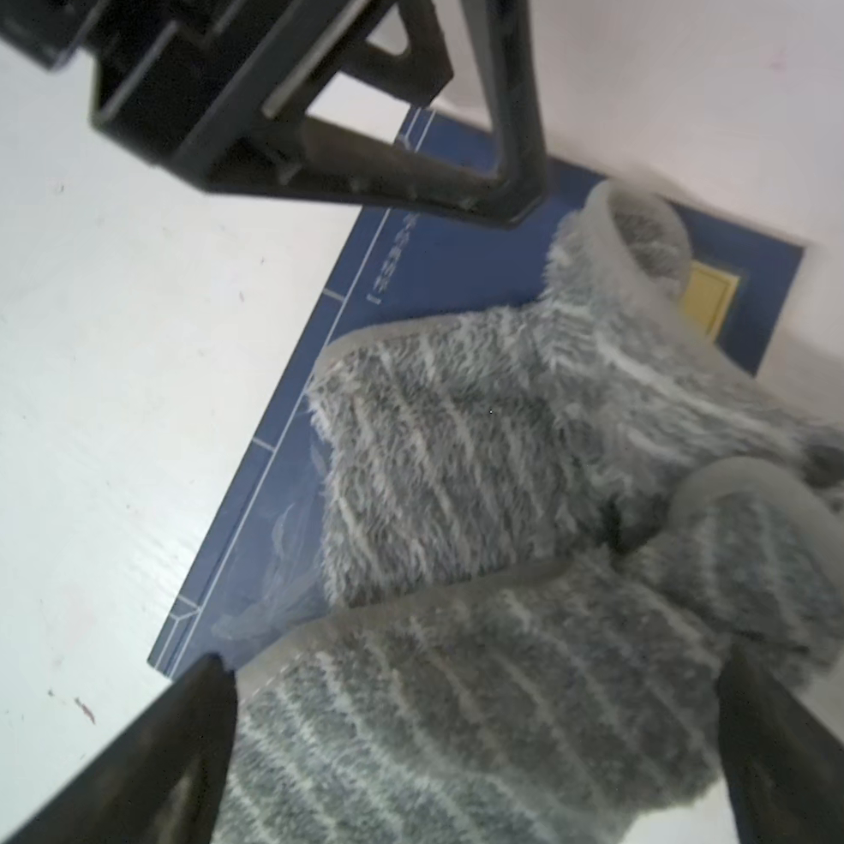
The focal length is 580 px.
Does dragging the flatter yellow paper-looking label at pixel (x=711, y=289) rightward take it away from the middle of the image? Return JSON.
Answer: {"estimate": "yes"}
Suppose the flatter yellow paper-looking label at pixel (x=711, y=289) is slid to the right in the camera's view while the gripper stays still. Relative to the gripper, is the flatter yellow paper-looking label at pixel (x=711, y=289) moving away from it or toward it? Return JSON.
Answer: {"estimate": "away from it"}
